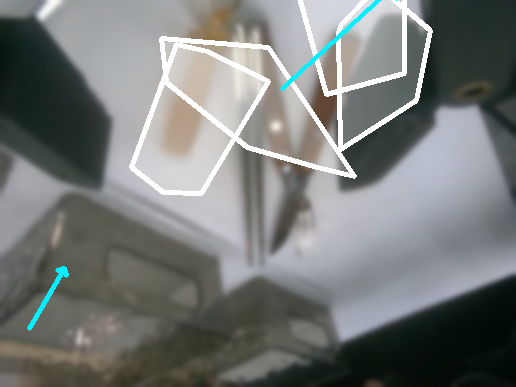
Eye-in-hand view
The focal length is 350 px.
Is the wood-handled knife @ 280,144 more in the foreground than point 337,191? Yes
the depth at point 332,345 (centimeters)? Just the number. 40.6
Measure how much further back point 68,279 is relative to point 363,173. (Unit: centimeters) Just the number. 11.6
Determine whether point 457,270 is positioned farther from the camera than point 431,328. No
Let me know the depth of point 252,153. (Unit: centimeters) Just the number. 24.0
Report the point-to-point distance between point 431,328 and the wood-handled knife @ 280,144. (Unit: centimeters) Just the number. 102.9
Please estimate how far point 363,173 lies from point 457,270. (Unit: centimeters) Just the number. 41.7
